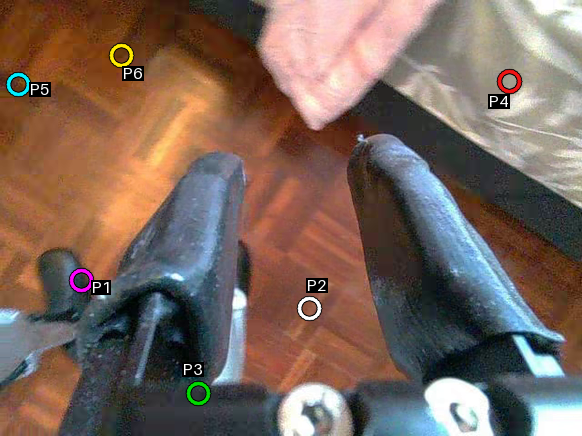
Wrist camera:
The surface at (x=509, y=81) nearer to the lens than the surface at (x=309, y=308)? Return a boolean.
True
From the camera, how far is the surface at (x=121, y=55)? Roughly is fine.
0.65 meters
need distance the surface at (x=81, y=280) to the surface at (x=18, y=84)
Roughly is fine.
0.37 meters
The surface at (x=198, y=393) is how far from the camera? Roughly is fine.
0.05 meters
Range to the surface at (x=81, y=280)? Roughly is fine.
0.64 meters
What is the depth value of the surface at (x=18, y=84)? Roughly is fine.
0.64 meters
